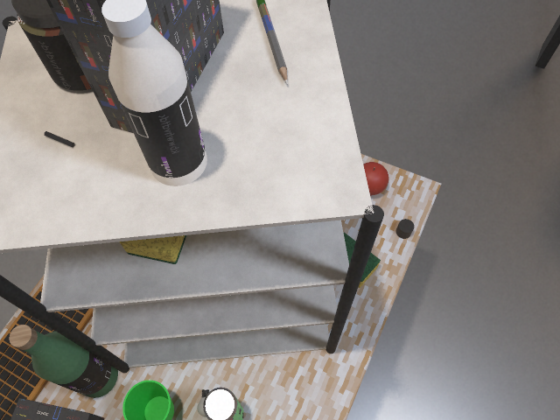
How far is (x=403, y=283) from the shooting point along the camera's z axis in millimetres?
1673

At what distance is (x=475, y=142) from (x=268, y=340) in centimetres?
138.9

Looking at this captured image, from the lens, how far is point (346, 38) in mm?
2239

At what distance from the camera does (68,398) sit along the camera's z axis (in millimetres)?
882

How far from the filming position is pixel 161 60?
348 mm

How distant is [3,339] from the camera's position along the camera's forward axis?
36.28 inches

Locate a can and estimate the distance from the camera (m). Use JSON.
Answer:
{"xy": [222, 405], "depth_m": 0.748}

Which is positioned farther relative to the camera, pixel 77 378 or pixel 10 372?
pixel 10 372

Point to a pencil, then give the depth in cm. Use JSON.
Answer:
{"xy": [272, 39], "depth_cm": 54.6}

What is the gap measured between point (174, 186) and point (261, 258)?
192 mm

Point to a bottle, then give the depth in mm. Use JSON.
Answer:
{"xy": [154, 94], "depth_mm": 356}

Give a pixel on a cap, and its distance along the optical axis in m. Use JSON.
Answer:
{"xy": [405, 228], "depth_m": 1.004}

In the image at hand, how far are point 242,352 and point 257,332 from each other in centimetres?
4.7

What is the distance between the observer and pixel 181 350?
91.5 cm

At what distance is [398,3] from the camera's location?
233.8 centimetres

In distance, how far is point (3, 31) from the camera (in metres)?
2.317

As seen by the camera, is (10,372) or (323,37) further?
(10,372)

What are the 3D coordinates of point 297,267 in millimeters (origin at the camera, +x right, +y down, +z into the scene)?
(21, 72, 614)

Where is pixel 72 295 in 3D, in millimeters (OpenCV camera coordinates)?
(-260, 107, 600)

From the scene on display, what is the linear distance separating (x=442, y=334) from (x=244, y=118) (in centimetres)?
131.5

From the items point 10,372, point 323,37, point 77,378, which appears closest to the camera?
point 323,37
